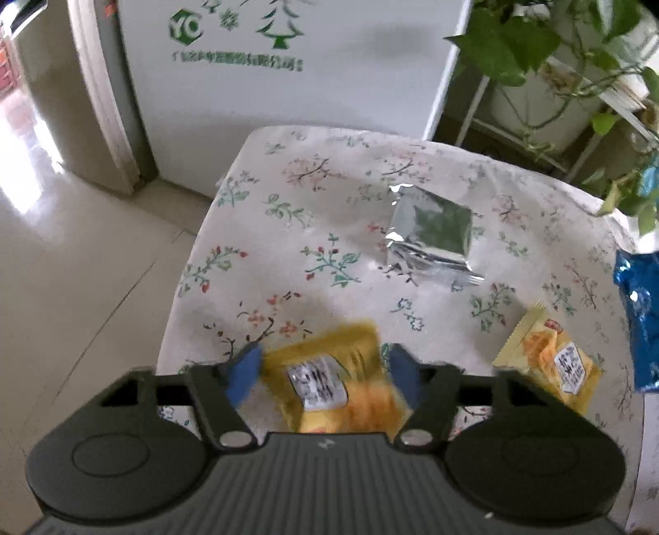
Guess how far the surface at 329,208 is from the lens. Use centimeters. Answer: 22.4 centimeters
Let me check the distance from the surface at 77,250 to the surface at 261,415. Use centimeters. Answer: 63.2 centimeters
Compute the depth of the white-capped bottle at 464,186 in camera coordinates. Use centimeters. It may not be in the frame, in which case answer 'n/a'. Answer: n/a
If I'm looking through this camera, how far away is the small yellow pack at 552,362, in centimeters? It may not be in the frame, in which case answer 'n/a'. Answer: 14.7 centimeters
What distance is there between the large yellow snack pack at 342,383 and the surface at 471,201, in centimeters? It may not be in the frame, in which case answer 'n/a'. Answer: 21.1 centimeters
